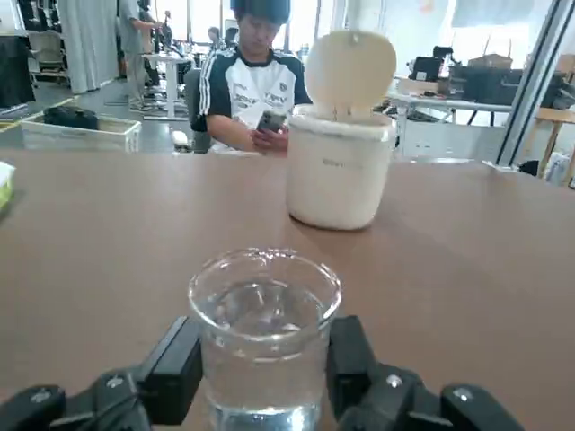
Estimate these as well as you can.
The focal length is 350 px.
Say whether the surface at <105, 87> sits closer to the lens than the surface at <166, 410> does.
no
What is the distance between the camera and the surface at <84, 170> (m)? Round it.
0.6 meters
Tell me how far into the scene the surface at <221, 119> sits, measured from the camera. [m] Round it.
1.3 meters
